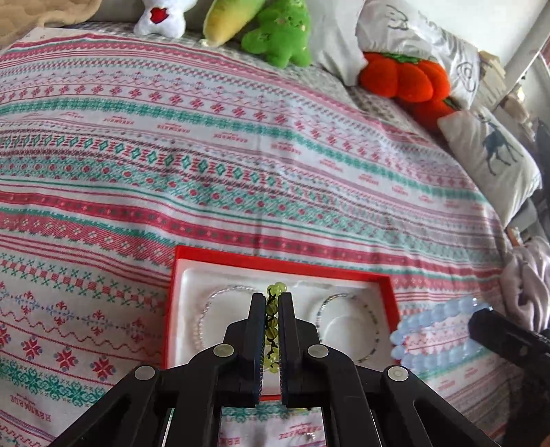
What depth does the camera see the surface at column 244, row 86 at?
That's 32.3 cm.

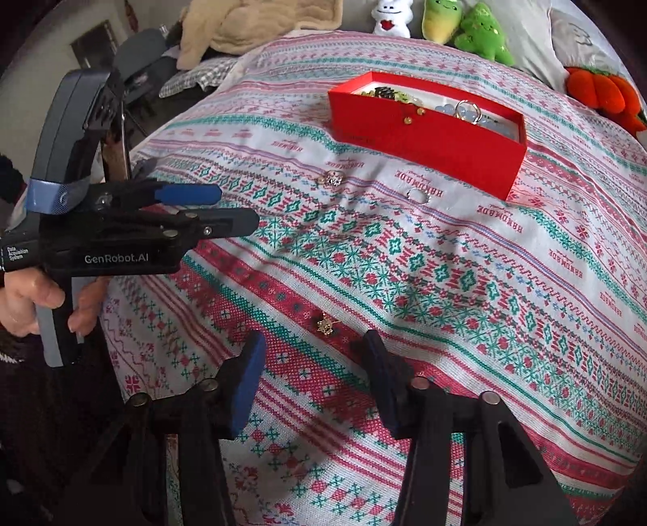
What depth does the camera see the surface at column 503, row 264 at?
That's 13.4 cm.

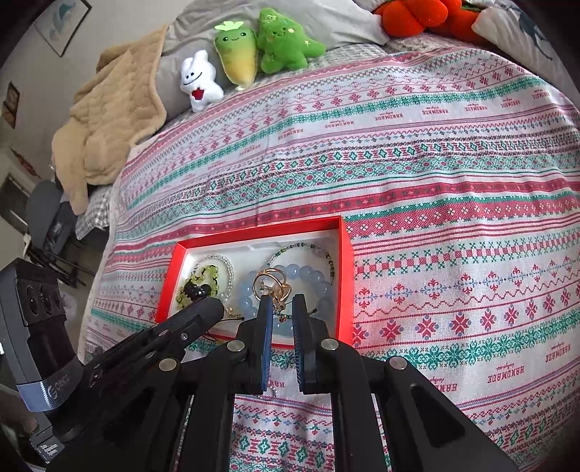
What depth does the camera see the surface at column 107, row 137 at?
That's 64.7 cm.

